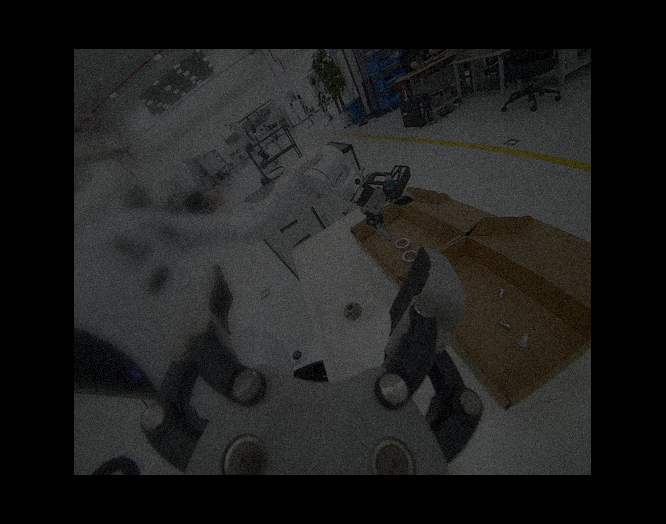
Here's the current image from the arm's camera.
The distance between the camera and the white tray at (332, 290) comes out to 0.64 m.
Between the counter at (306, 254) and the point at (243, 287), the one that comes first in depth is the counter at (306, 254).
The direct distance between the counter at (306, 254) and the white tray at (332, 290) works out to 0.37 m.
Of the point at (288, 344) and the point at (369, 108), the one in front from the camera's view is the point at (288, 344).
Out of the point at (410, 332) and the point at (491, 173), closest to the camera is the point at (410, 332).
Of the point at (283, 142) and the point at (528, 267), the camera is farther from the point at (283, 142).
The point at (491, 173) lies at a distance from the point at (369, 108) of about 3.97 m.
